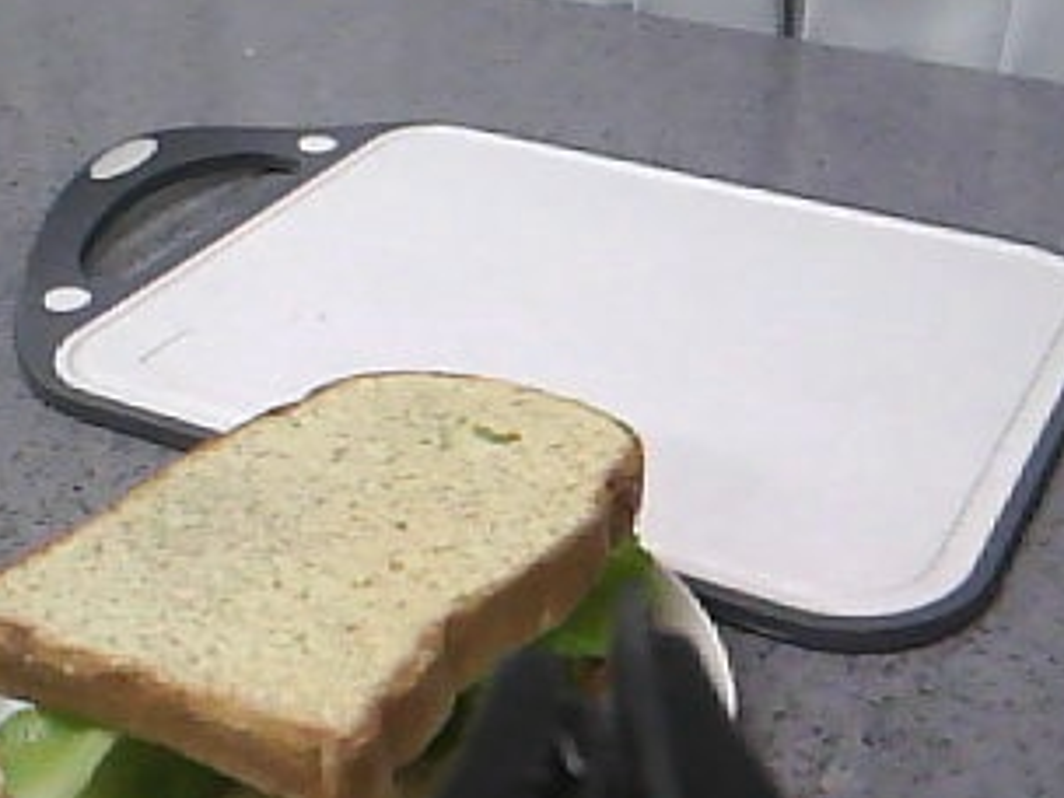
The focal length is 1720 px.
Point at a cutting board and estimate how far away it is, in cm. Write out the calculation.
Position in the image: (852, 383)
Edge pixels: (35, 248), (1043, 472)
Size in the image = √((1043 - 35)² + (472 - 248)²) = 1033 px
Real size ≈ 35.2 cm
Depth = focal length × real size / size in the image = 1720 × 35.2 / 1033 = 58.6 cm
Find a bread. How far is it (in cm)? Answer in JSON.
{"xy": [285, 607], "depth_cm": 35.4}
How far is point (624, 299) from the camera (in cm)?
59.5
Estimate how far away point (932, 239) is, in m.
0.635
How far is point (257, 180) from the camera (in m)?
0.693
